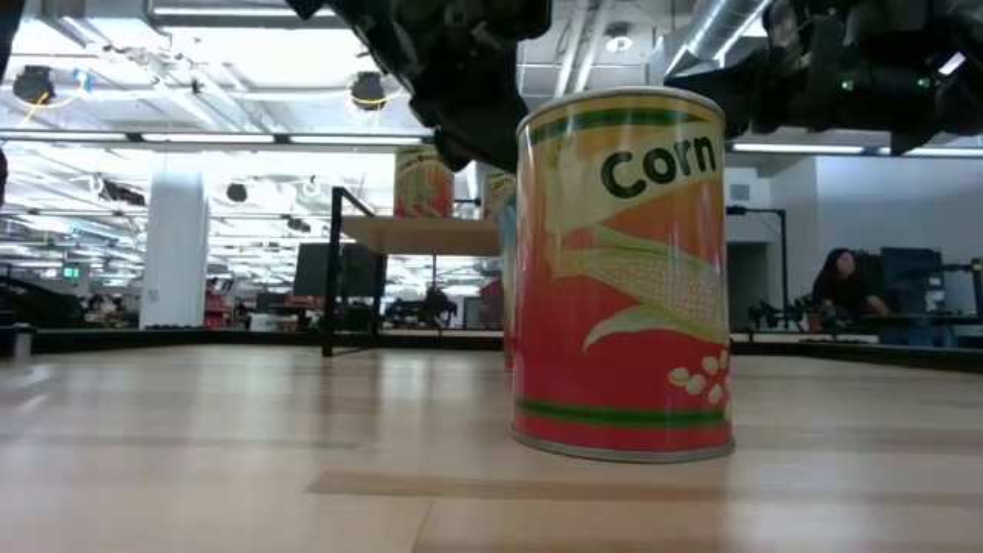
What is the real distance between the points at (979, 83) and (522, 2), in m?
0.37
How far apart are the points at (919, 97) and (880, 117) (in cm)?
2.7
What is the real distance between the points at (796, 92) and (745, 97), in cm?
6.0
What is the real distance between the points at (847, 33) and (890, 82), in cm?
9.9
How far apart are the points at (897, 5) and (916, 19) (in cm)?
1.8
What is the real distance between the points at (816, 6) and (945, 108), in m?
0.17
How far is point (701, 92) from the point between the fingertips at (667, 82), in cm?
3.1
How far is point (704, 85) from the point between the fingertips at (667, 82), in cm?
3.1
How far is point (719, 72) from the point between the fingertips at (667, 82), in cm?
4.2
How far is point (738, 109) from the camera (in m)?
0.42
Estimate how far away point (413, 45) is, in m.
0.23
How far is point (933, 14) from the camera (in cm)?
41.6
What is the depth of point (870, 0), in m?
0.42
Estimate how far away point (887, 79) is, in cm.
40.2
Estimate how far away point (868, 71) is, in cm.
40.4
